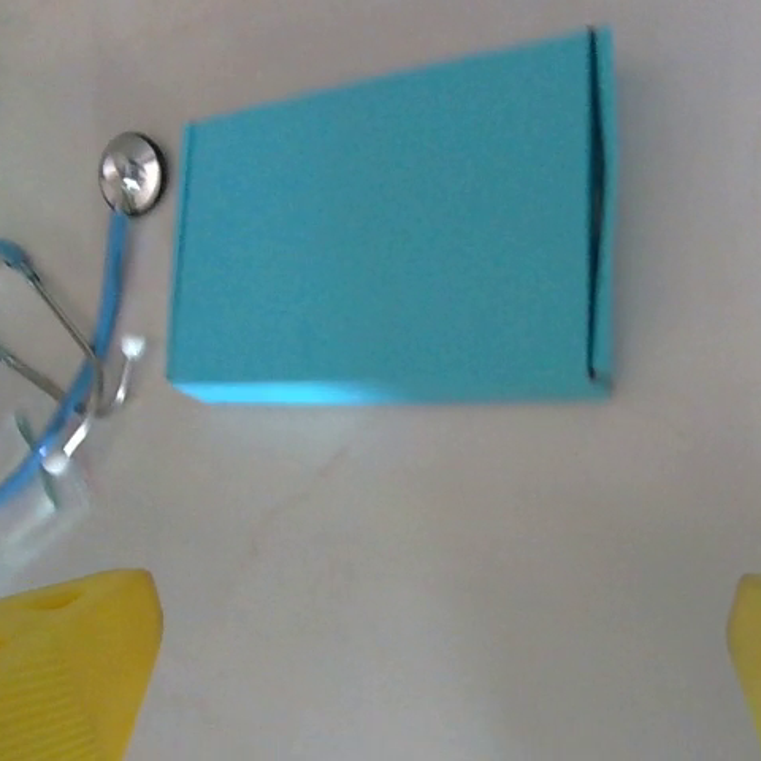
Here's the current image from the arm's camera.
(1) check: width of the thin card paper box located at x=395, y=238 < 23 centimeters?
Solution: Yes
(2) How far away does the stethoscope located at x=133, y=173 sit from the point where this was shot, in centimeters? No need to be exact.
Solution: About 34 centimeters from the camera.
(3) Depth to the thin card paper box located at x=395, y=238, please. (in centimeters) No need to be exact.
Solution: Depth: 25 centimeters.
